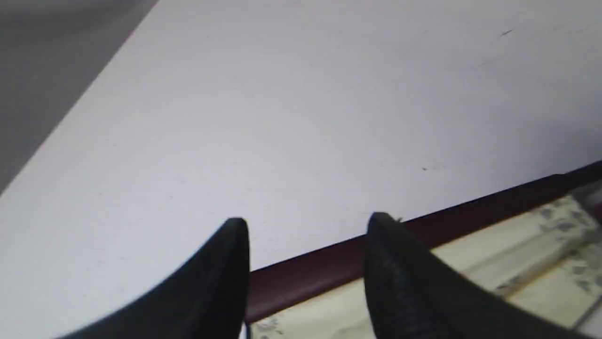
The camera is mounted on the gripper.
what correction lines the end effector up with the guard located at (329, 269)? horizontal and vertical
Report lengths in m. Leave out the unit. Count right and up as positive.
(0.020, -0.091)

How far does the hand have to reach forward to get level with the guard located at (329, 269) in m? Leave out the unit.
0.114

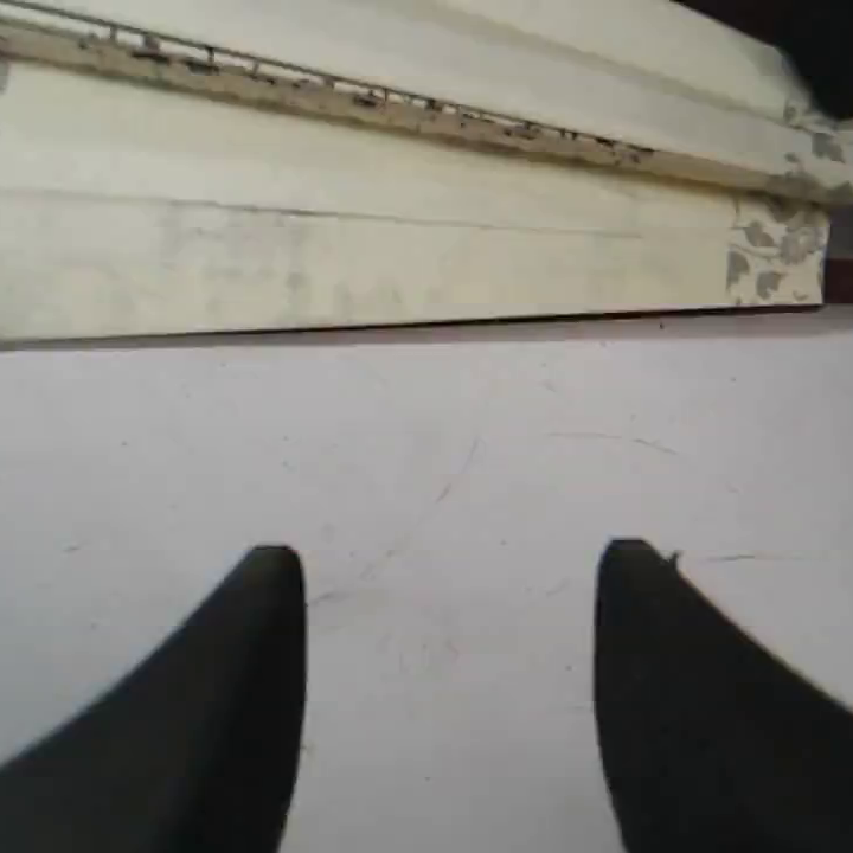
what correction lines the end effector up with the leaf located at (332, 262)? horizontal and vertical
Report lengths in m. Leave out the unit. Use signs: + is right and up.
(-0.023, 0.014)

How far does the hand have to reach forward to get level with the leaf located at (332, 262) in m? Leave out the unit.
0.110

